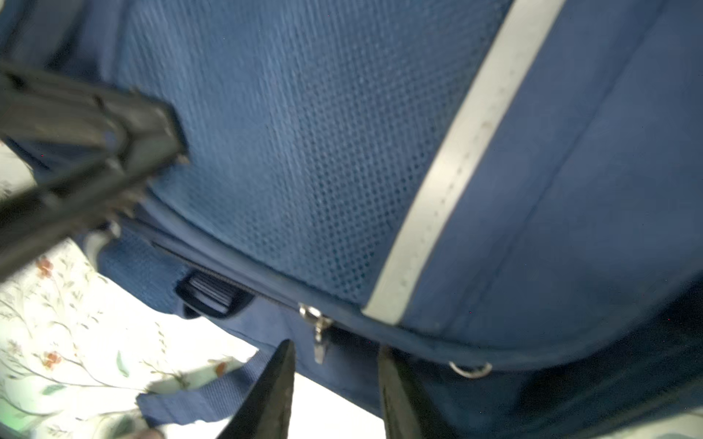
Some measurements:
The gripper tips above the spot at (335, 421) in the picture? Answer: Yes.
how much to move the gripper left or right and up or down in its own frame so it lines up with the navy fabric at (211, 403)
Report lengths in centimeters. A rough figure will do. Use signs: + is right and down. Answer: (-9, 10)
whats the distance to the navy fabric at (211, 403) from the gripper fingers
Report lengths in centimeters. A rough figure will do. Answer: 13
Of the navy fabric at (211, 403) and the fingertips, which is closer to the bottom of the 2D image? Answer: The navy fabric at (211, 403).
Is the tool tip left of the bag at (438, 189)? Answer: Yes.
